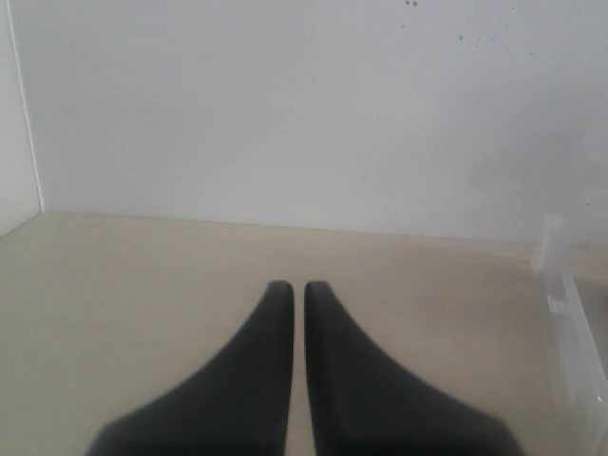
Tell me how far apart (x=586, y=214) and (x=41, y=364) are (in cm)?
64.0

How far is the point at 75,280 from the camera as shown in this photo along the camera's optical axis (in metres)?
0.540

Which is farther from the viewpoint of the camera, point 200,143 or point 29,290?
point 200,143

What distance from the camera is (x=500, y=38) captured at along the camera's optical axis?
21.18 inches

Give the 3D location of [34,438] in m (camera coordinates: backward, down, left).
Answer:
(-0.343, 0.169, 0.195)

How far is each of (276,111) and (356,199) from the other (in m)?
0.159

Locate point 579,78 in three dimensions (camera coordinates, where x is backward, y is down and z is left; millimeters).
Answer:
(-546, -149, -320)

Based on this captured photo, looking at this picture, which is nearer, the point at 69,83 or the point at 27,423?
the point at 27,423

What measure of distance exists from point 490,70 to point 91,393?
1.731ft

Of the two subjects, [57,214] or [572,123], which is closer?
[572,123]

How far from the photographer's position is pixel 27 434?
34.6 centimetres

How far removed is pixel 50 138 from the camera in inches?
25.92

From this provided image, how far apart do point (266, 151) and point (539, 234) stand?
1.245 feet

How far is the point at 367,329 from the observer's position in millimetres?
471

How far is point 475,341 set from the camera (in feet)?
1.511

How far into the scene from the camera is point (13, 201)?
65.8cm

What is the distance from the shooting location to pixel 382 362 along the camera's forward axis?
79mm

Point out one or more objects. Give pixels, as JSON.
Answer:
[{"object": "clear box", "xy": [569, 314]}]
